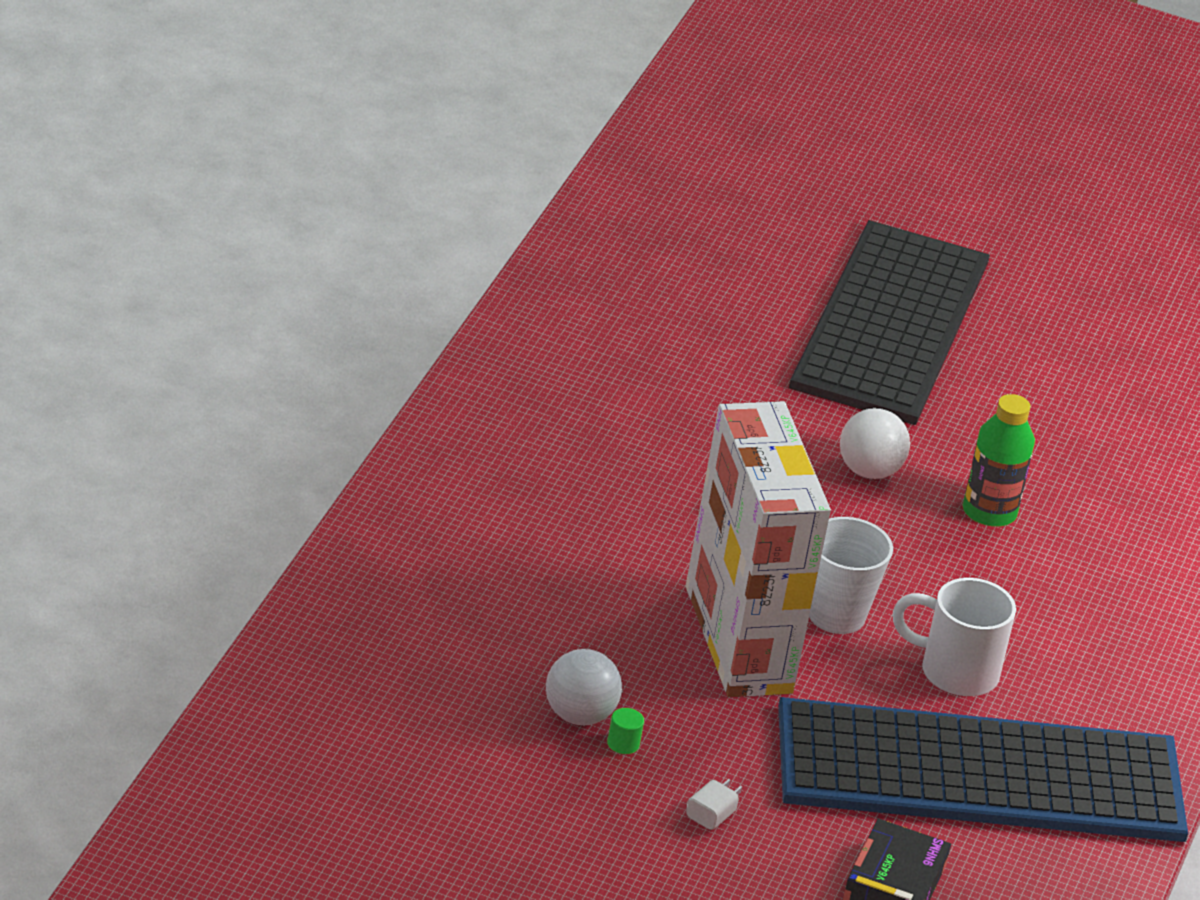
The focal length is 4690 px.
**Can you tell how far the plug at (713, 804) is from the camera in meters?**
4.04 m

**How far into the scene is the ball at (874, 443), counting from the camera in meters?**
4.43 m

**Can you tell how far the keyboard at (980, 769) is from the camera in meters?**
4.13 m

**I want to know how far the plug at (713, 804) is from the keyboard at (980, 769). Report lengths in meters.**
0.26 m

